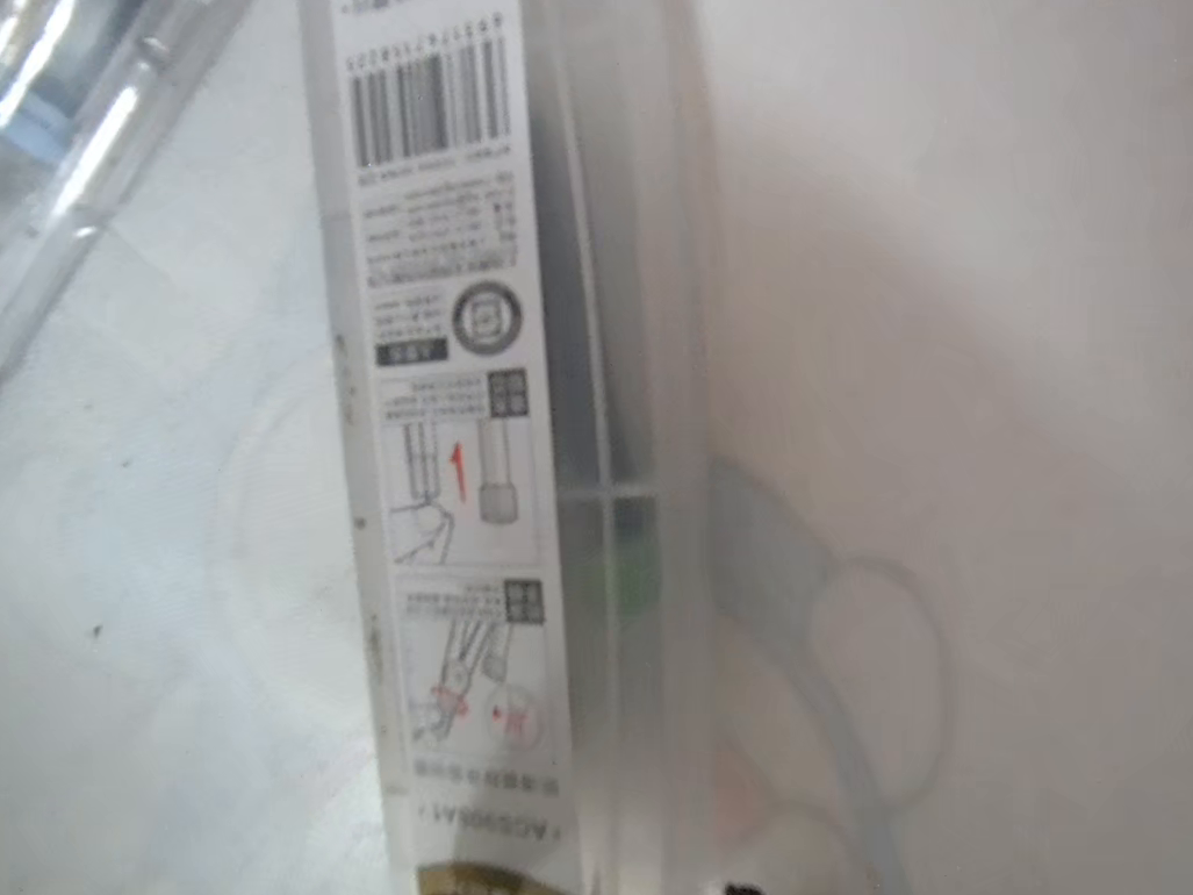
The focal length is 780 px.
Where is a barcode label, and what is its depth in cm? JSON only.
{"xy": [431, 104], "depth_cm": 9.0}
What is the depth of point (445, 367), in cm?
9.7
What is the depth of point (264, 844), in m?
0.13
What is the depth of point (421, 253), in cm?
9.4
